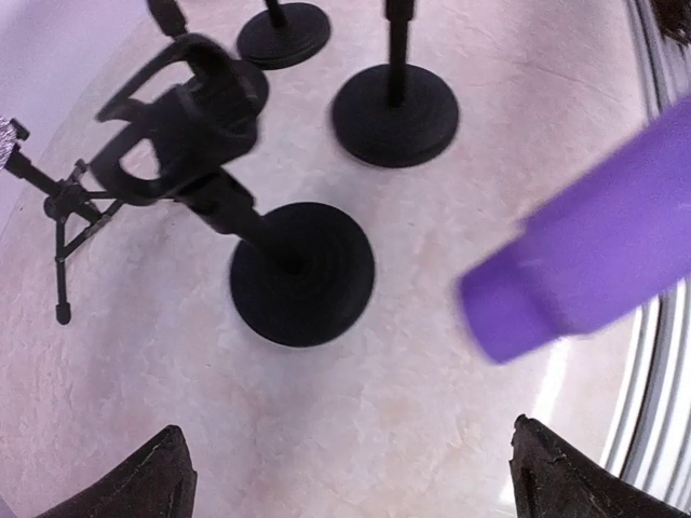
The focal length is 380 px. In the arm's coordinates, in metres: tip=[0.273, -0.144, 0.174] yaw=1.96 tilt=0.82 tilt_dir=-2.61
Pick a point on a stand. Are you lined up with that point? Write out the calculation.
Stand: at (394, 113)
Spot straight below the gripper: (387, 413)
Offset right in the image ≈ 0.020 m
Offset up in the image ≈ 0.236 m
Image right, in the arm's axes = (cos(yaw), sin(yaw)) = (cos(1.96), sin(1.96)) = (-0.379, 0.925)
Image up, in the arm's axes = (-sin(yaw), cos(yaw)) = (-0.925, -0.379)
Move = offset right × image right + offset up × image up = 0.020 × (-0.379, 0.925) + 0.236 × (-0.925, -0.379) = (-0.226, -0.071) m
New position = tip + move = (0.273, -0.144) + (-0.226, -0.071) = (0.047, -0.215) m
Distance to move = √((-0.226)² + (-0.071)²) = 0.237 m
Lined up (within 0.02 m)? 0.237 ≥ 0.02, so no
